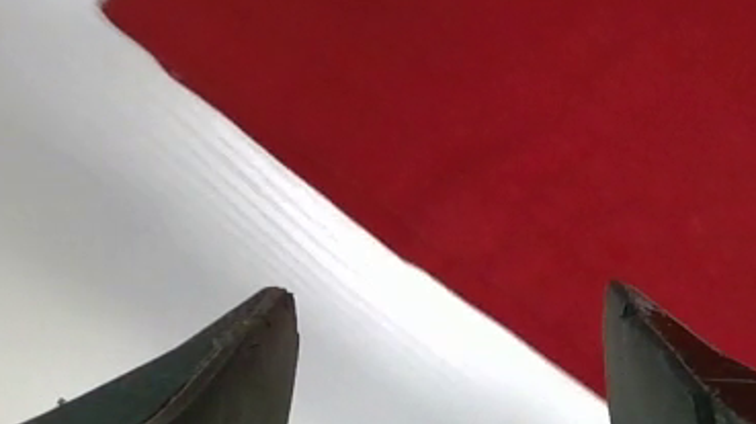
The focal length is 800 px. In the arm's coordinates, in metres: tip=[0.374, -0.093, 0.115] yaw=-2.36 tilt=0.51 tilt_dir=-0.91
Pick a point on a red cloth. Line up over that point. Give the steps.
Red cloth: pixel (687, 7)
Going straight down, the gripper lands at: (426, 151)
Gap right in the picture ~ 0.075 m
Gap up in the picture ~ 0.041 m
Picture right, in the arm's axes = (cos(yaw), sin(yaw)) = (cos(-2.36), sin(-2.36)) = (-0.710, -0.704)
Picture up, in the arm's axes = (-sin(yaw), cos(yaw)) = (0.704, -0.710)
Move = gap right * picture right + gap up * picture up = 0.075 * (-0.710, -0.704) + 0.041 * (0.704, -0.710) = (-0.024, -0.082) m
Goal = tip + move = (0.374, -0.093) + (-0.024, -0.082) = (0.350, -0.175) m
Length of the move = sqrt((-0.024)**2 + (-0.082)**2) = 0.085 m
Lined up to begin with (within 0.02 m)? 0.085 >= 0.02, so no
